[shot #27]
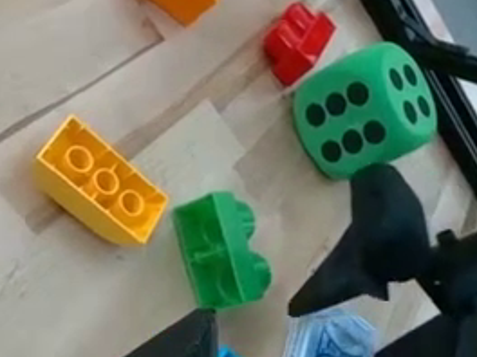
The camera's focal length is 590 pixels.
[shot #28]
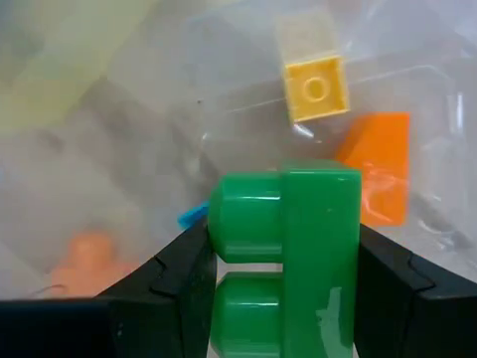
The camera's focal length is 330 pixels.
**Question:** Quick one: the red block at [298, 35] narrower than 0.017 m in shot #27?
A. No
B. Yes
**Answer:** A. No

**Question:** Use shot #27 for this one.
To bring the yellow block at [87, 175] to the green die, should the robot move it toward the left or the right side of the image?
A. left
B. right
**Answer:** B. right

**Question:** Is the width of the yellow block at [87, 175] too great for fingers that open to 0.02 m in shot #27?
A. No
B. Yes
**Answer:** B. Yes

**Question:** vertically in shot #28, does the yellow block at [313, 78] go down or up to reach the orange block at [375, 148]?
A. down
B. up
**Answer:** A. down

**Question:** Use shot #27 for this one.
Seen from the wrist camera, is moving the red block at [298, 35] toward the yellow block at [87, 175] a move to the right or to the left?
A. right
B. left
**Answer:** B. left

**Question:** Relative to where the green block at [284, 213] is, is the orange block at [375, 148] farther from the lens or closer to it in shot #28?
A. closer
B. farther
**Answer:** B. farther

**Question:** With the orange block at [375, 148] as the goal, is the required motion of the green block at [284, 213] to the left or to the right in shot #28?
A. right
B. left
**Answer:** A. right

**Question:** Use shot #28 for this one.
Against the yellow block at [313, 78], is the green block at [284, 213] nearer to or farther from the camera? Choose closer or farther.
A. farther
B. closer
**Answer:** B. closer

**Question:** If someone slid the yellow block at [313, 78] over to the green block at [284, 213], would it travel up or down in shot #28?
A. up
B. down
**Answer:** B. down

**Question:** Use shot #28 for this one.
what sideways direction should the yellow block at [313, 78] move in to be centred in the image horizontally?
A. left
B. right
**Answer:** A. left

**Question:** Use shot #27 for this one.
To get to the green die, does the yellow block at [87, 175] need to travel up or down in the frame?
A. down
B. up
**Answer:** B. up

